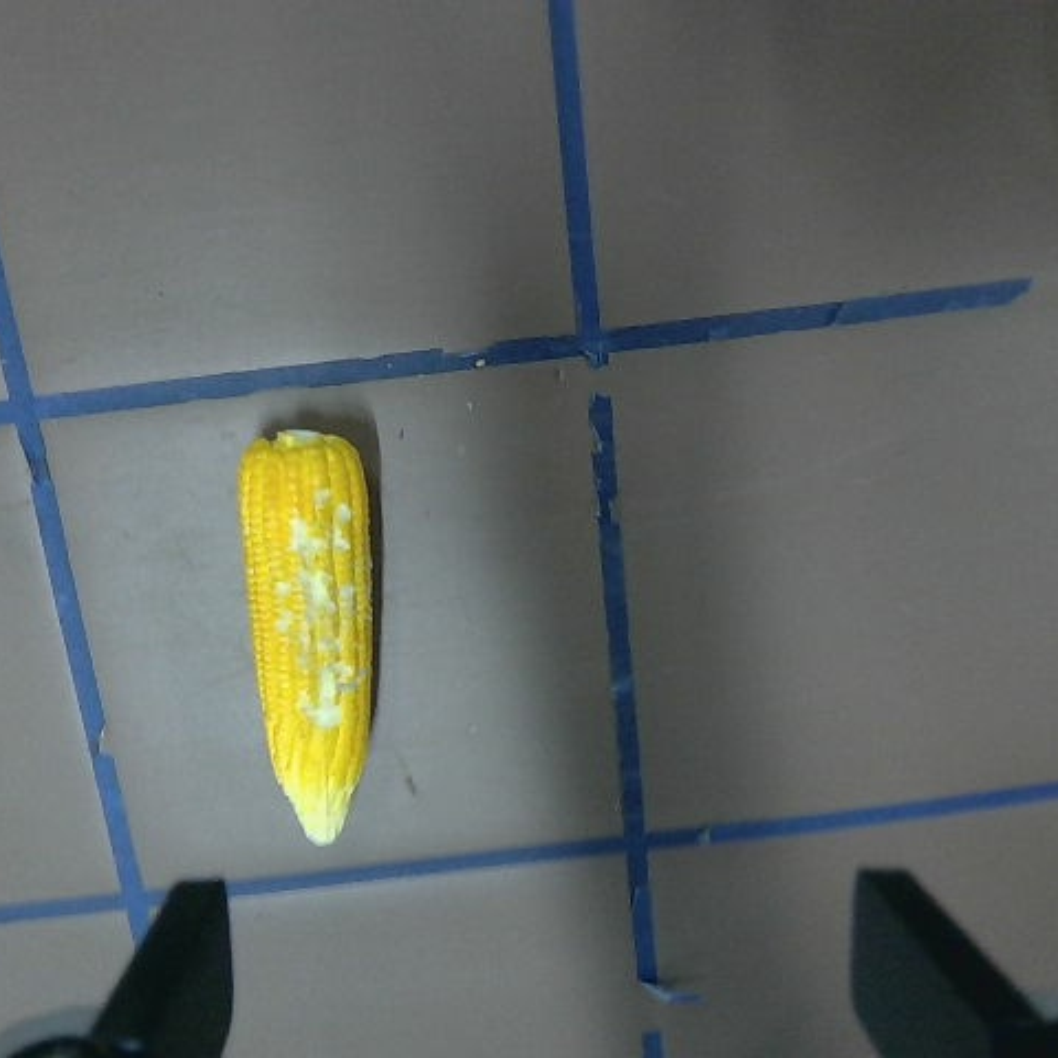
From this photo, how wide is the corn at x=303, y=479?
Approximately 1.9in.
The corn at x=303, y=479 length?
Approximately 7.2in.
